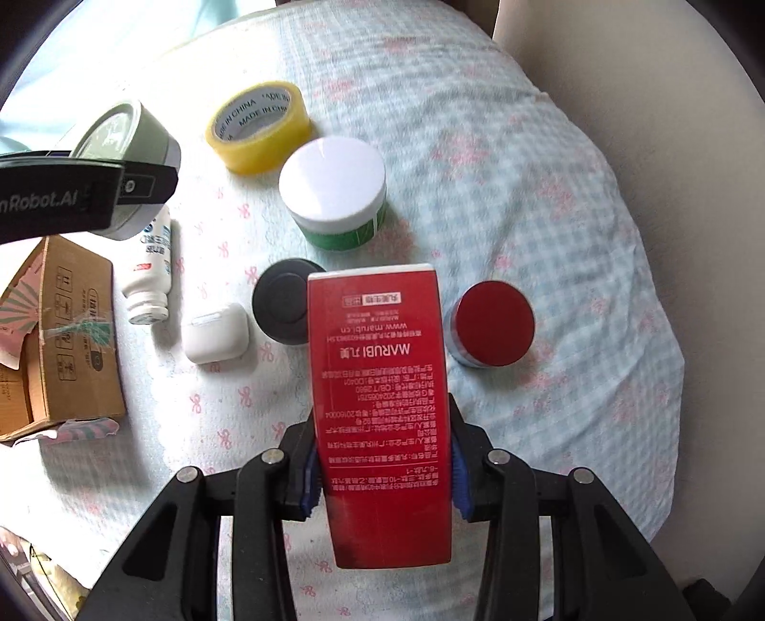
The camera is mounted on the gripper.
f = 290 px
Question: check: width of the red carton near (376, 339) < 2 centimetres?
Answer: No.

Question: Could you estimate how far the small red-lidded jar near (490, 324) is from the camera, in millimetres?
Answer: Its depth is about 167 millimetres.

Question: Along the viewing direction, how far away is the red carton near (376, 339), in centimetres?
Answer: I'd estimate 8.5 centimetres.

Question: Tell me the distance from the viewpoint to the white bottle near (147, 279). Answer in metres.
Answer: It's roughly 0.177 metres from the lens.

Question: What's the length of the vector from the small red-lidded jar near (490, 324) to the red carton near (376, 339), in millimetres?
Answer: About 105 millimetres.

